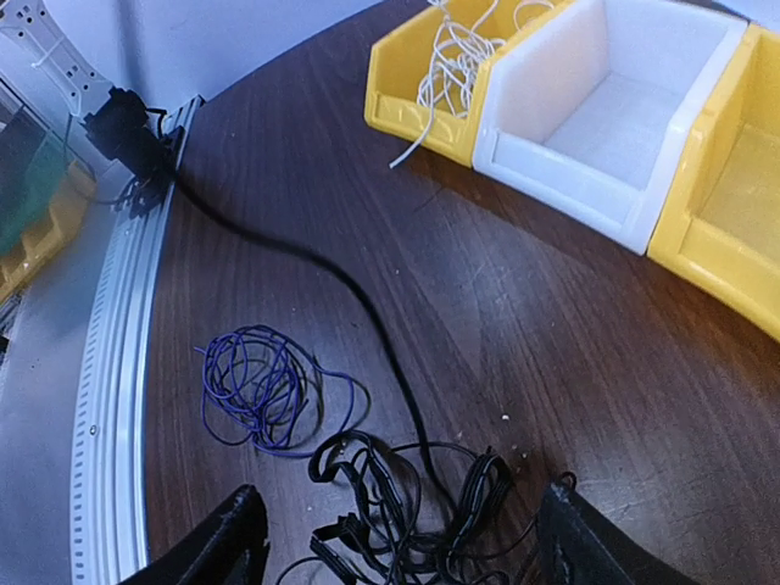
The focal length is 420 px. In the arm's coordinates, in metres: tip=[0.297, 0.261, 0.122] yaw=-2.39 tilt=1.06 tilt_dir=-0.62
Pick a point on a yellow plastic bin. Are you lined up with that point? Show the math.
Yellow plastic bin: at (716, 237)
Spot straight below the gripper: (476, 523)
Offset right in the image ≈ 0.135 m
Offset up in the image ≈ 0.095 m
Image right, in the arm's axes = (cos(yaw), sin(yaw)) = (cos(-2.39), sin(-2.39)) = (-0.731, -0.683)
Image up, in the arm's axes = (-sin(yaw), cos(yaw)) = (0.683, -0.731)
Move = offset right × image right + offset up × image up = 0.135 × (-0.731, -0.683) + 0.095 × (0.683, -0.731) = (-0.034, -0.162) m
Target = tip + move = (0.297, 0.261) + (-0.034, -0.162) = (0.263, 0.099) m
Length of the move = √((-0.034)² + (-0.162)²) = 0.166 m
Lined up (within 0.02 m)? 0.166 ≥ 0.02, so no
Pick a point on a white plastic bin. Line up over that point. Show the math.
White plastic bin: at (594, 102)
Spot straight below the gripper: (476, 523)
Offset right in the image ≈ 0.133 m
Offset up in the image ≈ 0.268 m
Image right, in the arm's axes = (cos(yaw), sin(yaw)) = (cos(-2.39), sin(-2.39)) = (-0.731, -0.683)
Image up, in the arm's axes = (-sin(yaw), cos(yaw)) = (0.683, -0.731)
Move = offset right × image right + offset up × image up = 0.133 × (-0.731, -0.683) + 0.268 × (0.683, -0.731) = (0.086, -0.287) m
Target = tip + move = (0.297, 0.261) + (0.086, -0.287) = (0.383, -0.026) m
Length of the move = √(0.086² + (-0.287)²) = 0.300 m
Lined up to begin with (within 0.02 m)? 0.300 ≥ 0.02, so no
